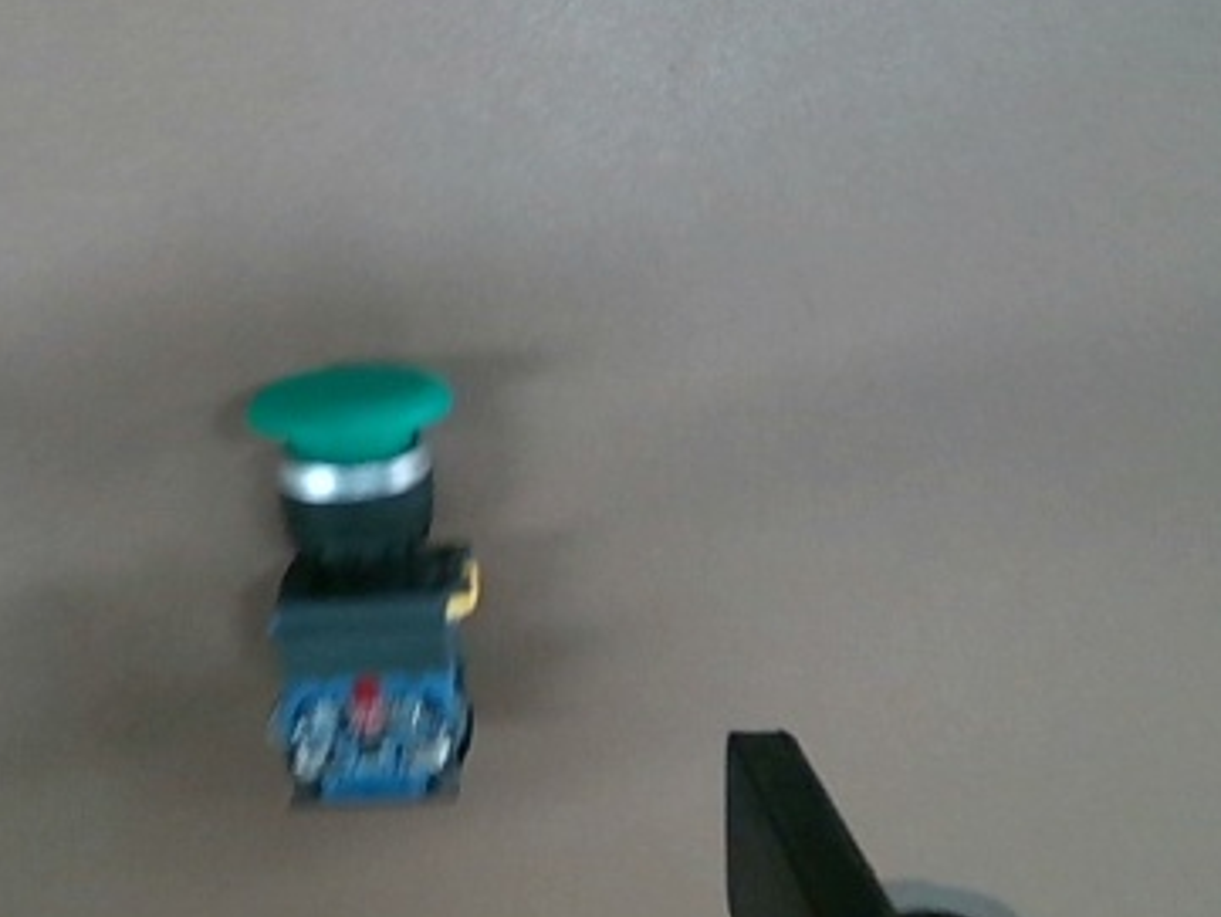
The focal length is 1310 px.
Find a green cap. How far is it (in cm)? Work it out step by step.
Pixel: (356, 411)
Endpoints: (248, 412), (444, 412)
Size in pixels = 444 − 248 = 196 px
True size ≈ 3.7 cm
Depth = focal length × true size / size in pixels = 1310 × 3.7 / 196 = 24.7 cm
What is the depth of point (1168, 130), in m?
0.256
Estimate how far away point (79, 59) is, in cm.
26.0
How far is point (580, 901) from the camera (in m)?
0.274
